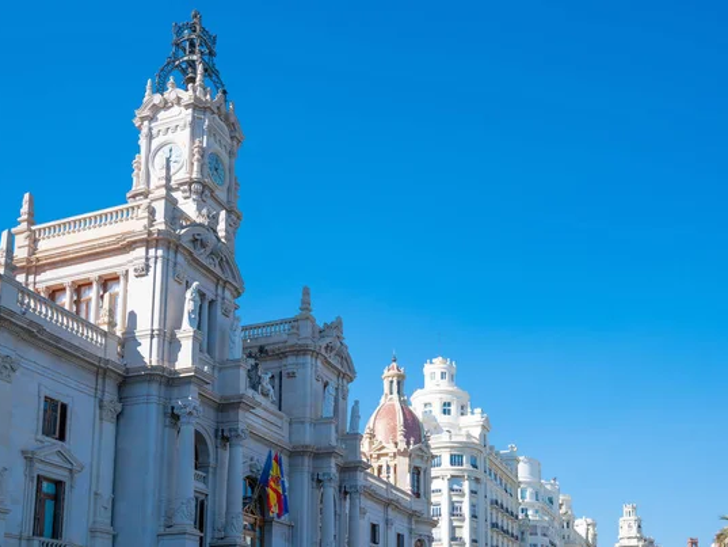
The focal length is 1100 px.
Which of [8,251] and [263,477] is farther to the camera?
[263,477]

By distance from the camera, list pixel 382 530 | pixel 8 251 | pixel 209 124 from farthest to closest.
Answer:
pixel 382 530 > pixel 209 124 > pixel 8 251

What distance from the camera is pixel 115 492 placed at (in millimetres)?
43475

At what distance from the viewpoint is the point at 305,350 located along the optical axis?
2387 inches

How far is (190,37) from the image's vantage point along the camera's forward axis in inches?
2402

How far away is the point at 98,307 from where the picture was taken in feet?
153

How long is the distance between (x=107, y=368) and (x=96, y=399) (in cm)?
128

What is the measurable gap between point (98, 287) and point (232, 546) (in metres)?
12.5

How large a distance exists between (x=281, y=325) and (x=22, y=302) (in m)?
24.0

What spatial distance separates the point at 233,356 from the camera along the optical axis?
50472 millimetres

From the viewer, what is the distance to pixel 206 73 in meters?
61.0

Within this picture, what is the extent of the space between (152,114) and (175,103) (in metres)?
1.50

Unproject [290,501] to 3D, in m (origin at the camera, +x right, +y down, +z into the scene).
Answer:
(-3.91, 12.15, 58.85)

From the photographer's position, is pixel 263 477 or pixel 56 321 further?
pixel 263 477

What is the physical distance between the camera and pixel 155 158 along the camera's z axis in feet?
189

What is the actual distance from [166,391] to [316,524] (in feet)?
59.2

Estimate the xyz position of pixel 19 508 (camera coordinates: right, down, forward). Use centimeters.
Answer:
(-1192, 812, 3816)

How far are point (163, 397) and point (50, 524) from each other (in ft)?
23.0

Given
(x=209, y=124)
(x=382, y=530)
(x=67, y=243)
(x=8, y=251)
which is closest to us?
(x=8, y=251)

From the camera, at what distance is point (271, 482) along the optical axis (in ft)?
179

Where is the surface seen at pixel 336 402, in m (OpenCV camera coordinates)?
(-1.60, 7.62, 65.25)

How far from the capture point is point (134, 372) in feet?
145
